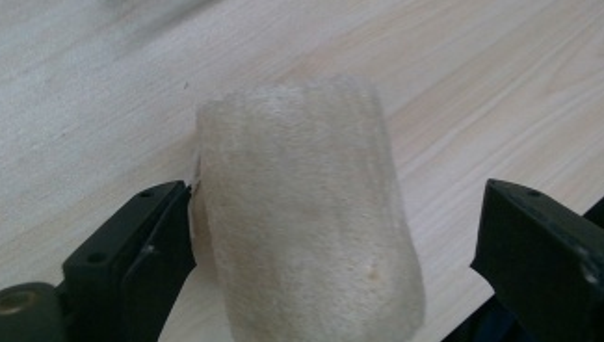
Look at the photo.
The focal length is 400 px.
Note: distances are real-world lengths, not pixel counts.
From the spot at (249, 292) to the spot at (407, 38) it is 12.9 centimetres.
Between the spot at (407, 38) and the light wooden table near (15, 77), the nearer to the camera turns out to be the light wooden table near (15, 77).
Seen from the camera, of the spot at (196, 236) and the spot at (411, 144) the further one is the spot at (411, 144).
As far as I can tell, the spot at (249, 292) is 10.9 centimetres from the camera.
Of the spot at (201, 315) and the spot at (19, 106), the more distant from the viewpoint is the spot at (201, 315).
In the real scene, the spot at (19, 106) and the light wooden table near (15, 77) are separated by 1.0 centimetres, point to point.
